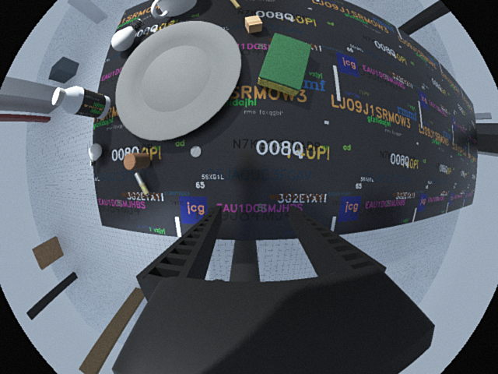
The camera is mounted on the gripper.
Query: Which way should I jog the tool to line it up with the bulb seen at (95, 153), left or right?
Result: left
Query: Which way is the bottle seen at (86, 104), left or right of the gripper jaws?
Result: left
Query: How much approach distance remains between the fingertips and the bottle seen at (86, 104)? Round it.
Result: around 6 cm
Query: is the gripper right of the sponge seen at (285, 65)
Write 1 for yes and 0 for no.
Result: 0
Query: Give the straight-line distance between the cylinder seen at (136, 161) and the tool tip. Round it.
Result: around 20 cm
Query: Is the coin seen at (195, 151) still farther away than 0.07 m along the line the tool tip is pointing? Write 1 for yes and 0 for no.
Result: 1
